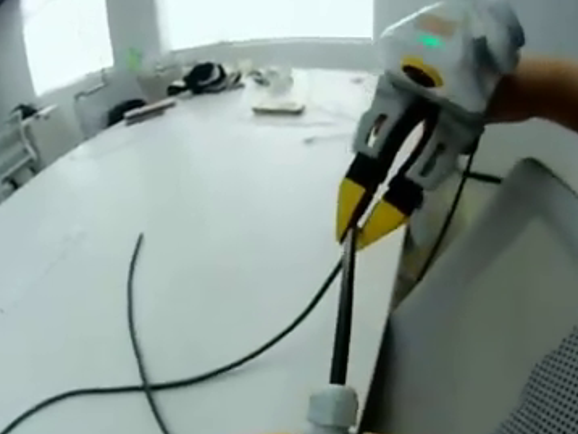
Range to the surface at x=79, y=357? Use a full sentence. The surface at x=79, y=357 sits 34.7 centimetres from the camera.
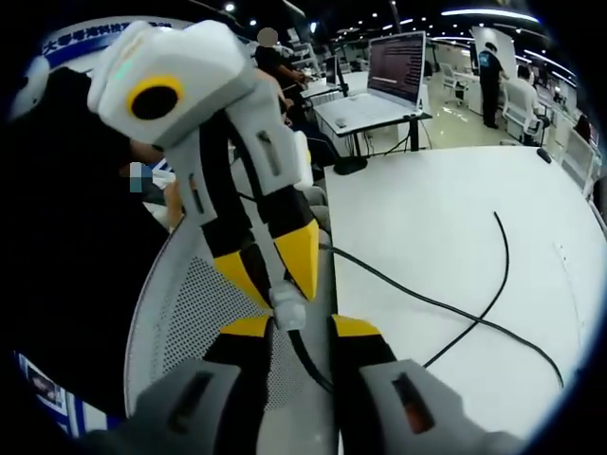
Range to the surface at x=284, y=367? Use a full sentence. The surface at x=284, y=367 sits 24.1 centimetres from the camera.
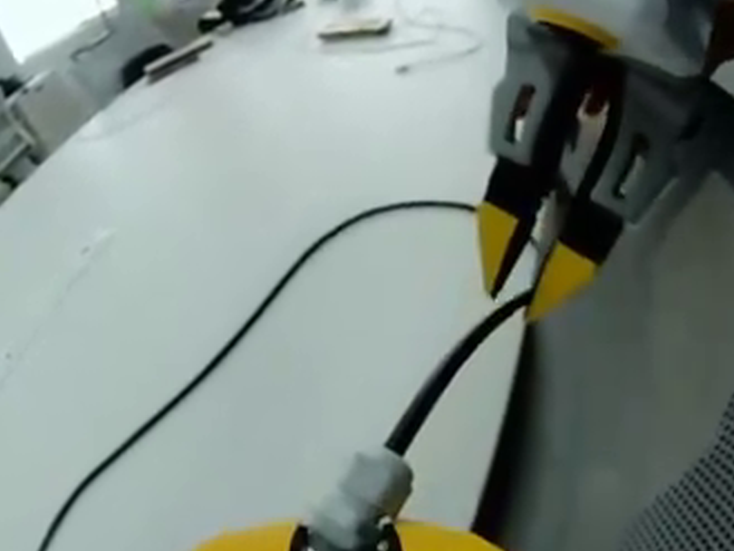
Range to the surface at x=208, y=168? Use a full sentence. The surface at x=208, y=168 sits 67.9 centimetres from the camera.
